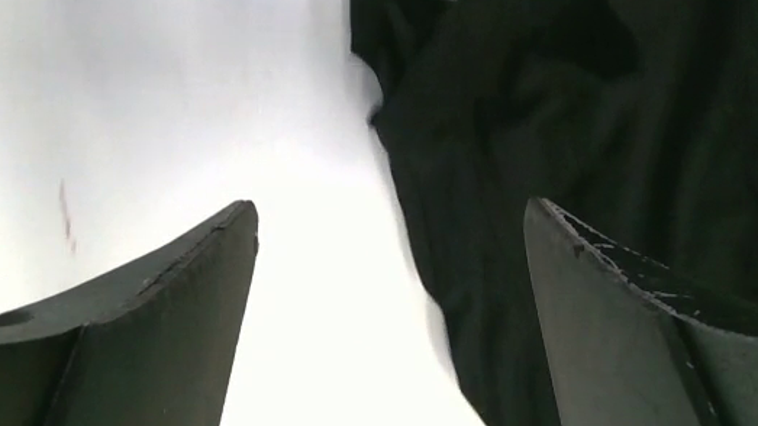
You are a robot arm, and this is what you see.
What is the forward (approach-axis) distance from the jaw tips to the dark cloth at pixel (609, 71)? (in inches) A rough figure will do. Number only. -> 3
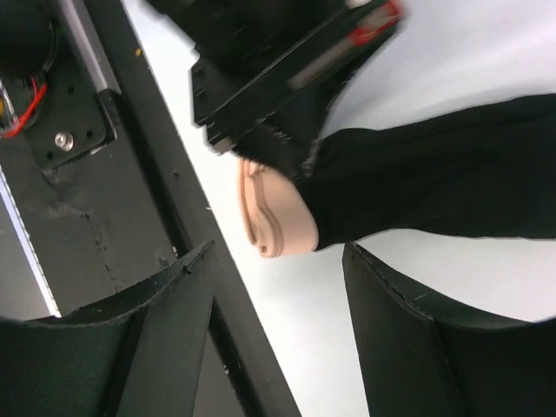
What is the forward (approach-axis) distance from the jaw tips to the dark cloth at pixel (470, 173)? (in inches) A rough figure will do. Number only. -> 4
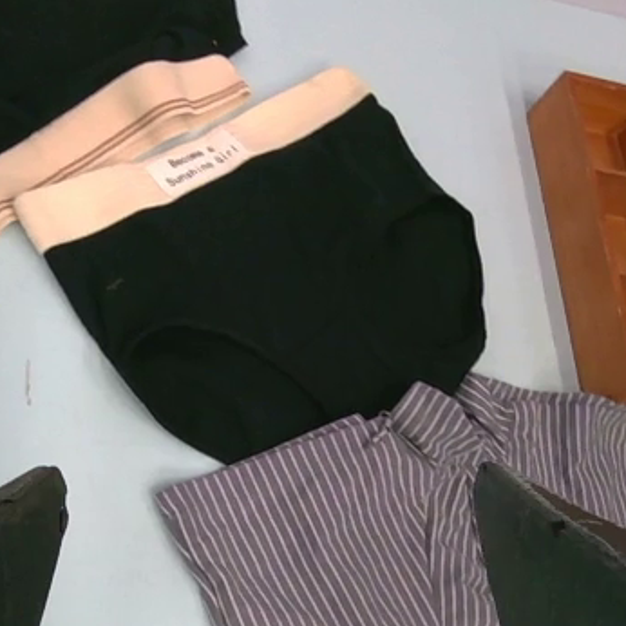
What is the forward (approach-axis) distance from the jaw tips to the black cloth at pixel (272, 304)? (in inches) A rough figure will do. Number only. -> 9
